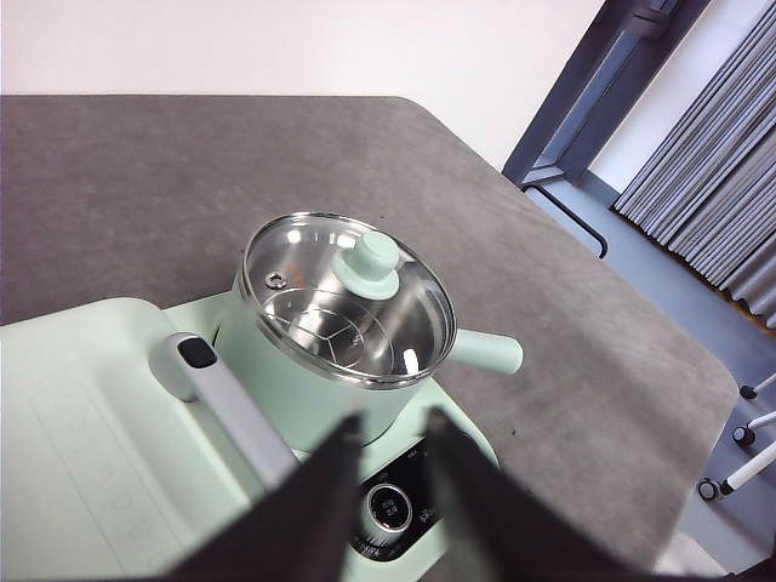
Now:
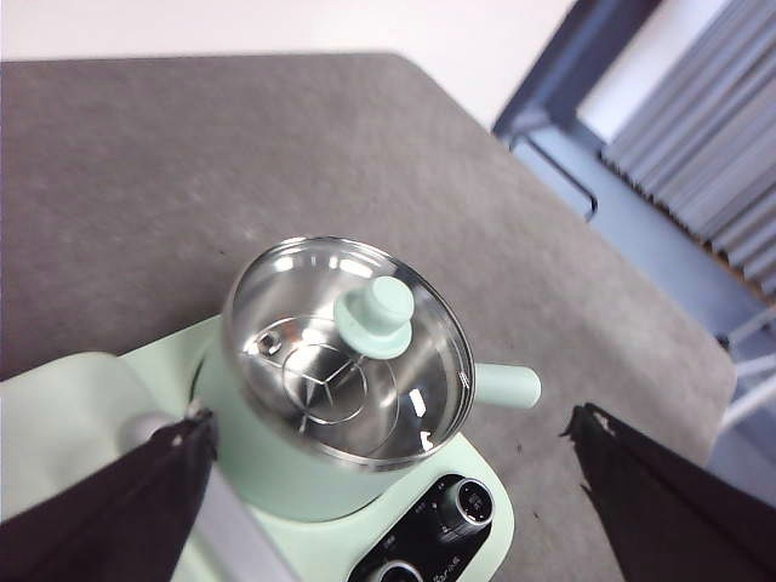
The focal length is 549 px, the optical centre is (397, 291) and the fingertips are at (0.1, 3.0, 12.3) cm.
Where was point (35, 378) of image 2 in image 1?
[83, 311]
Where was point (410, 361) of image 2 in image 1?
[400, 314]
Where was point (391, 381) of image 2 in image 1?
[382, 334]
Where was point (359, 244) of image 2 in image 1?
[356, 223]
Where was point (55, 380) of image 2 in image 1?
[99, 313]
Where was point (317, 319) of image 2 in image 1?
[320, 291]
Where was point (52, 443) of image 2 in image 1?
[97, 356]
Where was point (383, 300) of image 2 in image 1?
[372, 246]
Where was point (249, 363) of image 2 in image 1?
[261, 303]
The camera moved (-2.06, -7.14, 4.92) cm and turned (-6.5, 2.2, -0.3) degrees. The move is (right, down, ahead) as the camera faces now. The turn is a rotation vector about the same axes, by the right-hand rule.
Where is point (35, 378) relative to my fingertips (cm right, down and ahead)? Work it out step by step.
Same point in image 1: (83, 311)
Lens distortion: small
Without the rotation = (83, 311) rotated by (6.5, -2.2, 0.3) degrees = (54, 247)
Shift in y = 247 − 378 = -131 px
Pixels from centre = 247 − 291 = -44 px
Depth = (focal length × move down − pixels from centre × move ahead) ÷ shift = (549 × (-7.14) − (-44) × 4.92) ÷ (-131) = (-3919.86 − (-216.48)) ÷ (-131) = -3703.38 ÷ (-131) = 28.3 cm
Right of the camera ≈ -18.5 cm
Down from the camera ≈ 4.5 cm
From the fingertips = (right, down, depth) − fingertips = (-18.5, 4.5, 28.3) − (0.1, 3.0, 12.3) = (-18.6, 1.5, 16.0) cm
Between the fingers? no
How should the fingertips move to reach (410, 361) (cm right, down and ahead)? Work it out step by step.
Same point in image 1: (400, 314)
Lens distortion: small
Without the rotation = (400, 314) rotated by (6.5, -2.2, 0.3) degrees = (379, 252)
Shift in y = 252 − 361 = -109 px
Pixels from centre = 252 − 291 = -39 px
Depth = (focal length × move down − pixels from centre × move ahead) ÷ shift = (549 × (-7.14) − (-39) × 4.92) ÷ (-109) = (-3919.86 − (-191.88)) ÷ (-109) = -3727.98 ÷ (-109) = 34.2 cm
Right of the camera = (x − centre x) × depth ÷ focal length = (410 − 397) × 34.2 ÷ 549 = 0.8 cm
Down from the camera = (y − centre y) × depth ÷ focal length = (361 − 291) × 34.2 ÷ 549 = 4.4 cm
From the fingertips = (right, down, depth) − fingertips = (0.8, 4.4, 34.2) − (0.1, 3.0, 12.3) = (0.7, 1.4, 21.9) cm
Between the fingers? no
